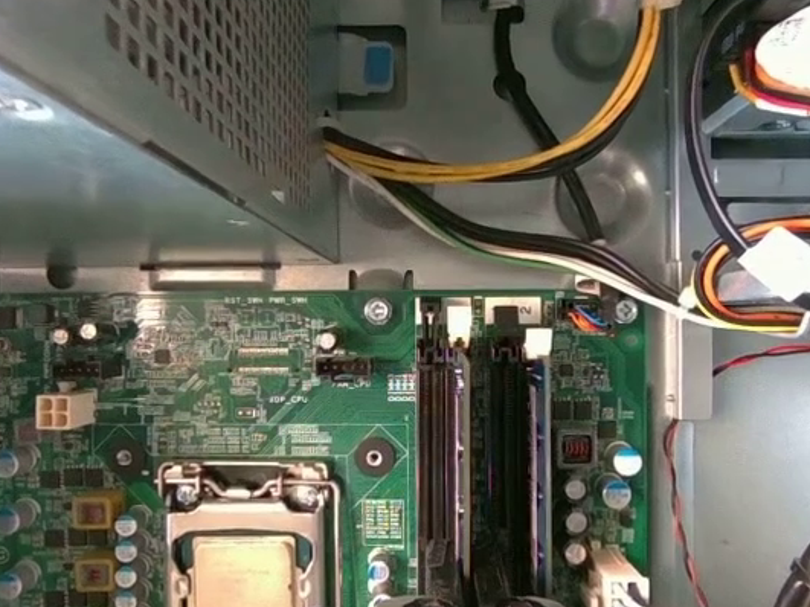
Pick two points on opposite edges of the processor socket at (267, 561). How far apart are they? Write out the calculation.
True size ≈ 5.0 cm
Edge pixels: (167, 567), (339, 557)
Size in the image = √((339 - 167)² + (567 - 557)²) = 172 px
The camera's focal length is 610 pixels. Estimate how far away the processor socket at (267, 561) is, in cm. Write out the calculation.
Distance from the camera = focal length · true size / size in the image = 610 · 5.0 / 172 = 17.7 cm
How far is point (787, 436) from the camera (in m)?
0.191
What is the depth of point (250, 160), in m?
0.102
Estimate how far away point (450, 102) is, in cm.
18.9
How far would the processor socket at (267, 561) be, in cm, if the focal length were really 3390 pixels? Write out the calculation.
Distance from the camera = focal length · true size / size in the image = 3390 · 5.0 / 172 = 98.5 cm
